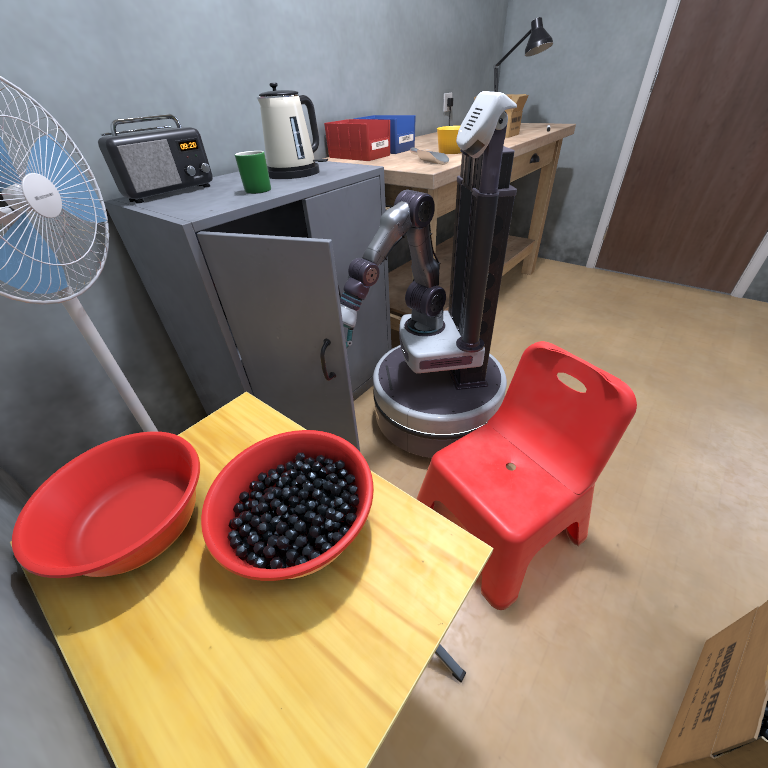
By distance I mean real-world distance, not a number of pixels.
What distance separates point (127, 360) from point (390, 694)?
130.4 cm

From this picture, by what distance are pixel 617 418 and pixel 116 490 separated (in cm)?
111.9

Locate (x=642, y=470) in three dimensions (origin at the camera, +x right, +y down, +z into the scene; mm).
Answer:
(933, 312, 1345)

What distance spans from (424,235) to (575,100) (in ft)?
6.770

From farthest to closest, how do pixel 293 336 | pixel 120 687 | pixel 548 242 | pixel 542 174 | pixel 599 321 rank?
pixel 548 242 → pixel 542 174 → pixel 599 321 → pixel 293 336 → pixel 120 687

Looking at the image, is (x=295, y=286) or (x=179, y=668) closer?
(x=179, y=668)

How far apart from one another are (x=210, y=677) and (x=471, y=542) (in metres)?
0.441

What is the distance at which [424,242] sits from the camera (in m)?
1.083

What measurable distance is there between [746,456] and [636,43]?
2.182m

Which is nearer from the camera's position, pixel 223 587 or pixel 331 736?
pixel 331 736

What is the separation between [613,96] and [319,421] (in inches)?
100.23

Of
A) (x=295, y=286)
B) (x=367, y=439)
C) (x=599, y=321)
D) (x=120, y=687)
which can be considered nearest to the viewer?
(x=120, y=687)

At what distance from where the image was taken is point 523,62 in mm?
2335

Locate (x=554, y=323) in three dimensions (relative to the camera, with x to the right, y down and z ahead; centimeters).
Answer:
(98.0, -34.8, 214.1)

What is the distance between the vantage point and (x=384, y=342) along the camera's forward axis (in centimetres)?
171.3

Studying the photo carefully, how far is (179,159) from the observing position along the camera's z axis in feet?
3.497

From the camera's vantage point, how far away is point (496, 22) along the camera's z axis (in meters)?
2.215

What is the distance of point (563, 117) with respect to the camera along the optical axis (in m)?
2.353

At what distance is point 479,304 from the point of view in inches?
42.92

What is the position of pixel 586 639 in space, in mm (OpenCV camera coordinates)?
(521, 657, 958)

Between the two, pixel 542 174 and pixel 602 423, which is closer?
pixel 602 423

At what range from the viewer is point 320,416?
1.179 metres

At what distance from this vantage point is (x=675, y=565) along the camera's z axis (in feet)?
3.569
